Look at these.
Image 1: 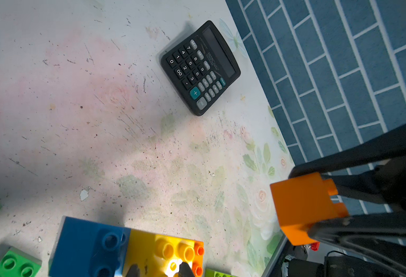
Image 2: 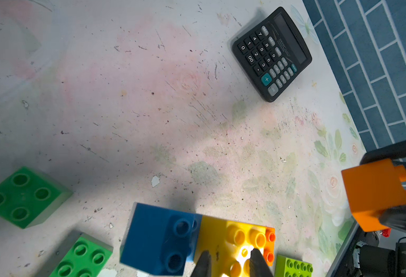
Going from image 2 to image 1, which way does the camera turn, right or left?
right
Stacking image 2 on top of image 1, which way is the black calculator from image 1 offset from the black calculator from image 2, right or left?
left
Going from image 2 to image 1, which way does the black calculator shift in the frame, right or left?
left
